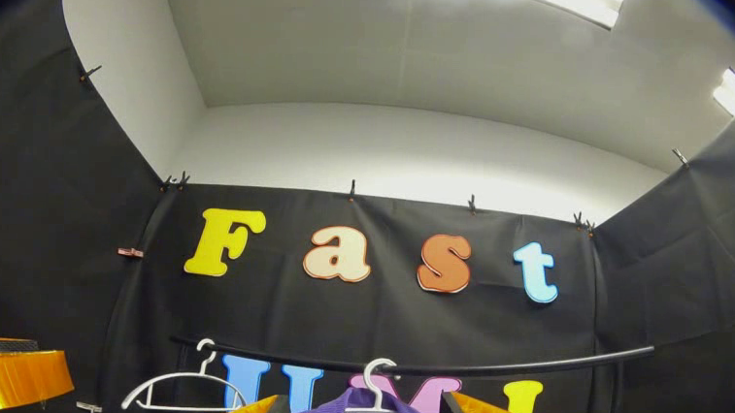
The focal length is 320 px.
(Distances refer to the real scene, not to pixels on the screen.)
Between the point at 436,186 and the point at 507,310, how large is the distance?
93.4 centimetres

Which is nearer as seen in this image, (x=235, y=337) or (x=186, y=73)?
(x=235, y=337)

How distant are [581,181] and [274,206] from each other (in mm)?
2035

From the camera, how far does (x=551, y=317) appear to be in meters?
0.916

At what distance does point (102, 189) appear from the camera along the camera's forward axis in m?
0.736

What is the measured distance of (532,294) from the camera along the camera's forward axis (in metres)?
0.961

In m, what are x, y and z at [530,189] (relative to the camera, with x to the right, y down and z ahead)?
(1.005, -0.153, 1.742)

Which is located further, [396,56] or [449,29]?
[396,56]

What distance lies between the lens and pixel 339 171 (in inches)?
68.49

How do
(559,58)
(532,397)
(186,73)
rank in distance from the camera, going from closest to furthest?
(532,397) → (559,58) → (186,73)

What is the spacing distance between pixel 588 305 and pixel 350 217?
40.81 inches

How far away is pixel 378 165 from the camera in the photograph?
1778 mm

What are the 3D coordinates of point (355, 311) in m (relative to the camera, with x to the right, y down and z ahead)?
(-0.034, 0.355, 0.874)

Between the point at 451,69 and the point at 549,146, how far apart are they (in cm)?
98.9

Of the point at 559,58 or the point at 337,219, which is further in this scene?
the point at 559,58

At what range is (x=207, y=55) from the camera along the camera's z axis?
1.773 meters

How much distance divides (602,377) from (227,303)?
1.380 m

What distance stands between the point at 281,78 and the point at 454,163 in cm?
137.9

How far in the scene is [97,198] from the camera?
2.328 ft

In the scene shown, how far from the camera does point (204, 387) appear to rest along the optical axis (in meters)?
0.636

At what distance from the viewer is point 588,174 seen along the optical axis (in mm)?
1931

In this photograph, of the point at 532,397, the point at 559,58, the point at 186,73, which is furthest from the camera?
the point at 186,73

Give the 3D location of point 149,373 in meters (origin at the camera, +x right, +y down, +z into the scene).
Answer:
(-0.680, 0.547, 0.641)
